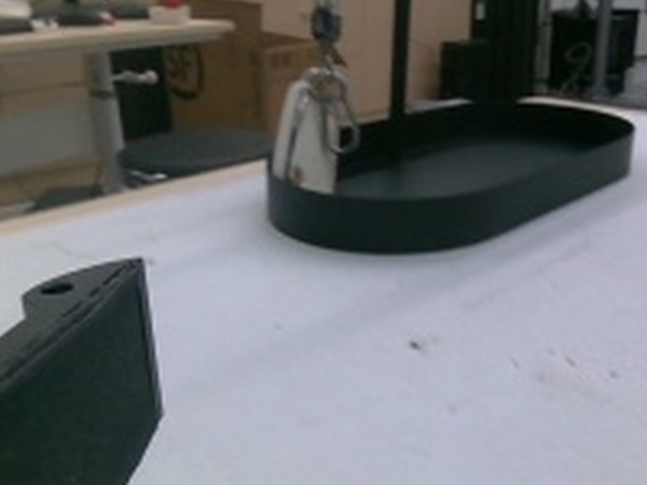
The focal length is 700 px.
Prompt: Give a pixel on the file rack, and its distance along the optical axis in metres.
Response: I'd need a view that shows the file rack, and this one doesn't.

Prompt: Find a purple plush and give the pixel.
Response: I can't see the purple plush here.

